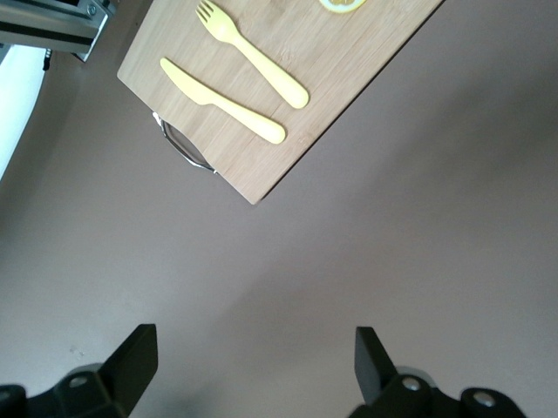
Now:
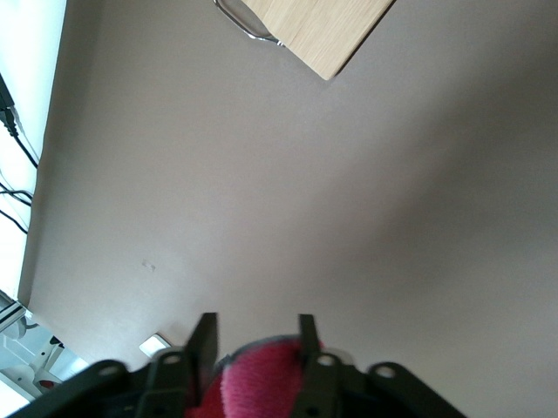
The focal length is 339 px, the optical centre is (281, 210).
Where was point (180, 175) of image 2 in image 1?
[119, 267]
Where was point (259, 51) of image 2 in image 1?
[198, 175]
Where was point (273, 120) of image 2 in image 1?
[208, 229]
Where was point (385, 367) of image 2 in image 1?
on the gripper
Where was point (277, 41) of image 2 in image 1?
[213, 170]
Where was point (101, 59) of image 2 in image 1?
[57, 161]
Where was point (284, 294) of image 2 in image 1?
[213, 386]
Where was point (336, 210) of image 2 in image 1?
[262, 309]
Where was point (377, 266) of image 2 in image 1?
[298, 361]
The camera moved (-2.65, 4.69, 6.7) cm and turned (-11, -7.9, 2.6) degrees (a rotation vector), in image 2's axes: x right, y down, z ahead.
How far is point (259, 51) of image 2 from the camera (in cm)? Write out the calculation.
Same point in image 1: (198, 175)
Lens distortion: small
With the camera's turn undone = (198, 175) rotated by (11, 7.9, -2.6) degrees = (241, 112)
Parallax in y = 112 - 51 = 61 px
Pixels from centre = 112 - 210 = -98 px
Depth = (focal length · move down - pixels from centre · move ahead) / parallax = (339 · 4.69 - (-98) · 6.7) / 61 = (1589.91 - (-656.6)) / 61 = 2246.51 / 61 = 36.8 cm
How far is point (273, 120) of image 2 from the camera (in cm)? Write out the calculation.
Same point in image 1: (208, 229)
Lens distortion: small
With the camera's turn undone = (208, 229) rotated by (11, 7.9, -2.6) degrees = (255, 166)
Parallax in y = 166 - 120 = 46 px
Pixels from centre = 166 - 210 = -44 px
Depth = (focal length · move down - pixels from centre · move ahead) / parallax = (339 · 4.69 - (-44) · 6.7) / 46 = (1589.91 - (-294.8)) / 46 = 1884.71 / 46 = 41.0 cm
